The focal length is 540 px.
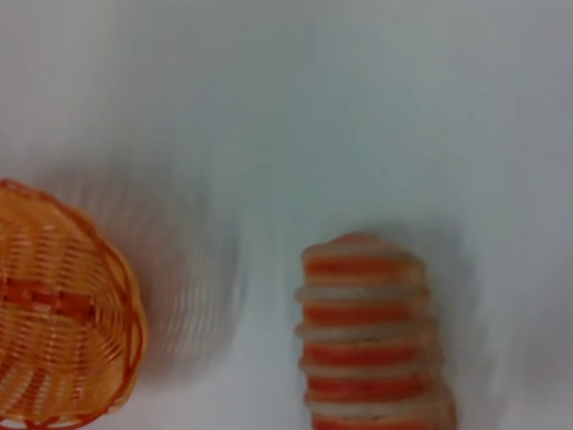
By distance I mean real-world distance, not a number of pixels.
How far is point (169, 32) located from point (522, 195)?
0.211m

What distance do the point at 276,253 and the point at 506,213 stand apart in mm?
111

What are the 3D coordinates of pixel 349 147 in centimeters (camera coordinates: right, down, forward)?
(2.8, -3.4, 26.8)

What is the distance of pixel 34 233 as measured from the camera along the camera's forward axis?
328 millimetres

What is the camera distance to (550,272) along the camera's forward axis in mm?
230

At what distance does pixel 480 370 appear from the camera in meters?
0.237

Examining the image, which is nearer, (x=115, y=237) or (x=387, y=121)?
(x=387, y=121)

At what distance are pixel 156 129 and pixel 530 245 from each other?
0.206 m

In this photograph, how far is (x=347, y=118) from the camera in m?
0.269

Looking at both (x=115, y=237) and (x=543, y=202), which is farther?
(x=115, y=237)

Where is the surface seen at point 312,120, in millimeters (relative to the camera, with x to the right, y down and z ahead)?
(10, -49, 277)

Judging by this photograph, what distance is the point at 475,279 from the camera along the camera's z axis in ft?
0.790

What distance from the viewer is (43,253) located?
1.074ft

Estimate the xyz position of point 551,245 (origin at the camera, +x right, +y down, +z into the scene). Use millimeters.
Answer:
(109, 12, 231)

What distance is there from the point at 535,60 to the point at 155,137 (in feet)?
0.656

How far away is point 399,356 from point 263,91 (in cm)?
15.3

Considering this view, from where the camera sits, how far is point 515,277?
0.770 ft

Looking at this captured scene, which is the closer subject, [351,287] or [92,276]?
[351,287]

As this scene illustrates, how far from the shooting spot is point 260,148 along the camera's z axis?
0.937 ft

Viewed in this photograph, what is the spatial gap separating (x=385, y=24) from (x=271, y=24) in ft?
0.203

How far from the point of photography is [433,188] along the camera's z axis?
251 millimetres
